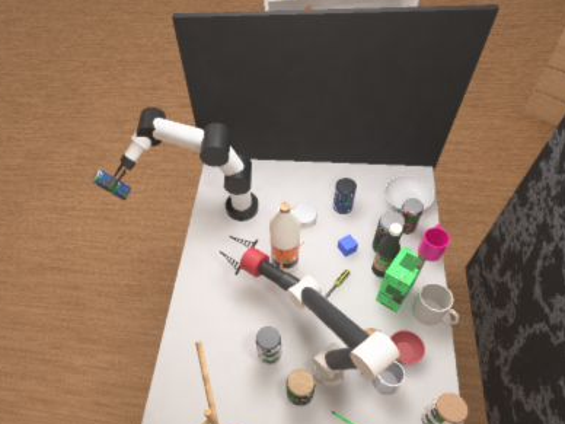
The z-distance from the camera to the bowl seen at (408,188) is 5 ft.
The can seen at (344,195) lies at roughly 5 ft from the camera.
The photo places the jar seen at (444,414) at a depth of 4 ft.
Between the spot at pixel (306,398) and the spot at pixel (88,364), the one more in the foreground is the spot at pixel (306,398).
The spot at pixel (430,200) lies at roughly 5 ft from the camera.
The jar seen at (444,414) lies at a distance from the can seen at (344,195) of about 2 ft.
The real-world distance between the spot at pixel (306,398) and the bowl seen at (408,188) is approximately 3 ft.
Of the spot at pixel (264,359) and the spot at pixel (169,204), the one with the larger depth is the spot at pixel (169,204).
